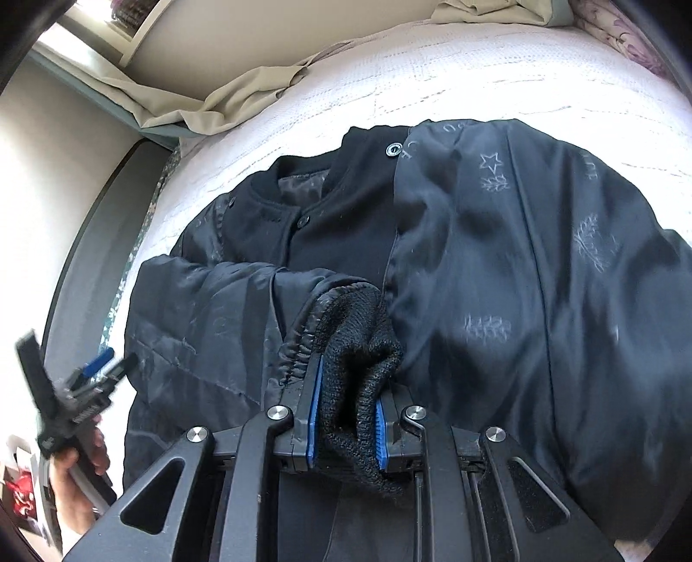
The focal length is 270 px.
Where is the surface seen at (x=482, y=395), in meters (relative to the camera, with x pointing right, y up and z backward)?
(0.059, -0.042, -0.096)

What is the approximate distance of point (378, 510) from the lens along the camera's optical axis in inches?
3.97

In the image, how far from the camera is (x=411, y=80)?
258 millimetres

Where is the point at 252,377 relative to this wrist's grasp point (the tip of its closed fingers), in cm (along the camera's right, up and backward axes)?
(-5.2, -0.9, -0.9)

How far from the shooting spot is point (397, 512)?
0.311 feet

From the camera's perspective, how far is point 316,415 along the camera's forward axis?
79 millimetres

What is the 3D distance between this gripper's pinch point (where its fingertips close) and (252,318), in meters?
0.06

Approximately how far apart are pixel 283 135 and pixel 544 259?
0.41 metres

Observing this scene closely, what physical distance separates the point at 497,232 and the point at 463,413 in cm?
8.5

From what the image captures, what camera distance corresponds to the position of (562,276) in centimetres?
8.4

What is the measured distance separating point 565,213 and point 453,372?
0.312 feet

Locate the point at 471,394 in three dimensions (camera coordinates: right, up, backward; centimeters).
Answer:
(5.6, -4.3, -10.0)

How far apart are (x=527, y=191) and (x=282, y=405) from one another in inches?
5.58

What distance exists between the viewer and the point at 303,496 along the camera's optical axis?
12.4 centimetres

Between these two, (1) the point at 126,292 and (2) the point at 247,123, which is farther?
(1) the point at 126,292

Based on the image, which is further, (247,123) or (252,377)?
(247,123)

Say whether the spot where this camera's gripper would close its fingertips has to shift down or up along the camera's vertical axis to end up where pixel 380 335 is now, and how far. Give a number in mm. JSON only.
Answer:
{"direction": "up", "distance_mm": 21}

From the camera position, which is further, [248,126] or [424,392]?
[248,126]

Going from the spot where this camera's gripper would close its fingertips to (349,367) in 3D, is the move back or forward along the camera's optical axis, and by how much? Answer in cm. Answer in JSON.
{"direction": "back", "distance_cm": 3.0}

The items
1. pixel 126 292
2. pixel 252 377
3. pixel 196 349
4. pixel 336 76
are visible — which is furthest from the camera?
pixel 126 292

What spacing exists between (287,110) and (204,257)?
0.33 m

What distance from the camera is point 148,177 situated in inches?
29.66

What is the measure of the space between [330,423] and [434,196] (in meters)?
0.13

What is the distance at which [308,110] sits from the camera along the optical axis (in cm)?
35.7

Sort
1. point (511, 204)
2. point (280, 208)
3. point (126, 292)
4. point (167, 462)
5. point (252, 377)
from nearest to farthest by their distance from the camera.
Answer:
1. point (167, 462)
2. point (511, 204)
3. point (252, 377)
4. point (280, 208)
5. point (126, 292)

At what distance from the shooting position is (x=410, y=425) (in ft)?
0.24

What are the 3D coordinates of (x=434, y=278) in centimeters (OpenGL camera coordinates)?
(4.9, 0.9, -13.6)
